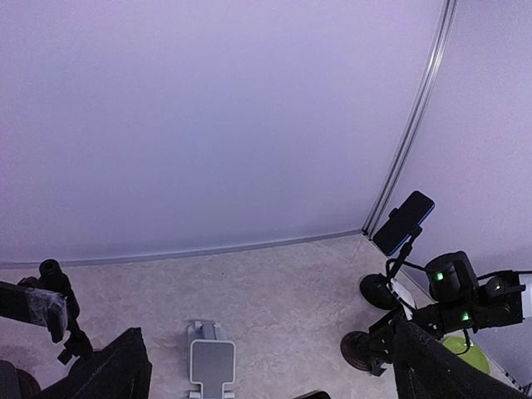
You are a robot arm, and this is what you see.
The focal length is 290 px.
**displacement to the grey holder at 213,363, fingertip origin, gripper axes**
77 mm to the left, then 284 mm down, then 168 mm forward.

